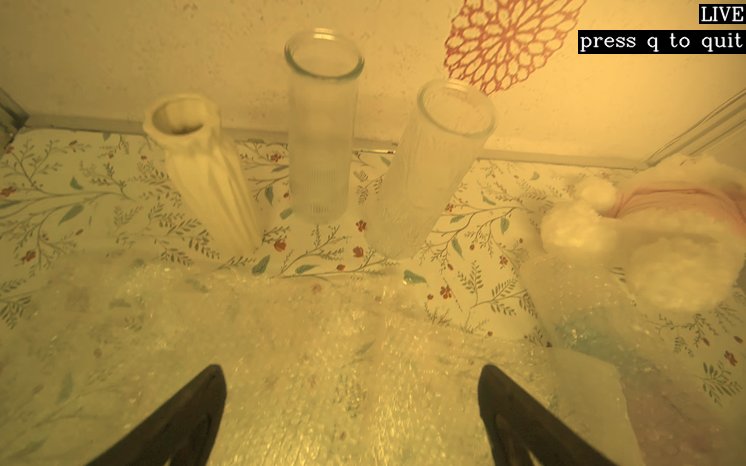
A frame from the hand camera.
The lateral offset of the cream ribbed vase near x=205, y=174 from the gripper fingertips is 5 inches to the left.
